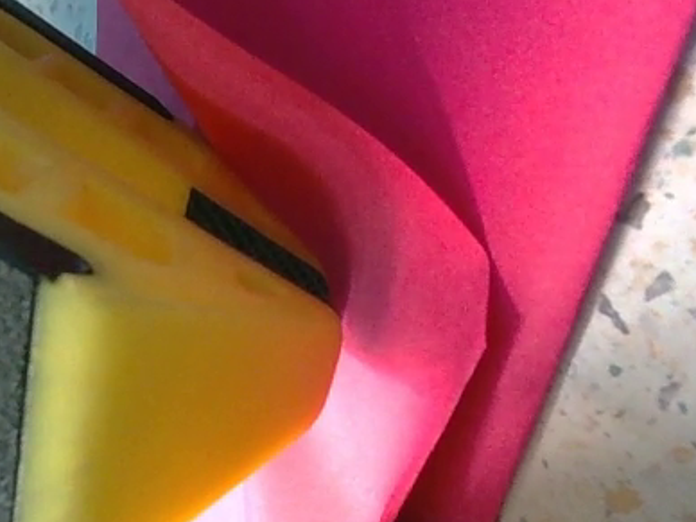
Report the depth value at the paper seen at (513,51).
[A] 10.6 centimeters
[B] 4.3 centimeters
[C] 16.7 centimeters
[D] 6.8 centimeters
[D]
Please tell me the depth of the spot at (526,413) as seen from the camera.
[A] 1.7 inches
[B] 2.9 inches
[B]
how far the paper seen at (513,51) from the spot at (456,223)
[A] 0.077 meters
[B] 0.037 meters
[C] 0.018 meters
[C]
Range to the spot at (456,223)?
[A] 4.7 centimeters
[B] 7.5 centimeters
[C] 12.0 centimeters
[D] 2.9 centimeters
[B]
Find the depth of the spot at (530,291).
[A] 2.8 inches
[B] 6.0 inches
[A]
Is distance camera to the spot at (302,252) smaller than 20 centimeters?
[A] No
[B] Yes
[B]
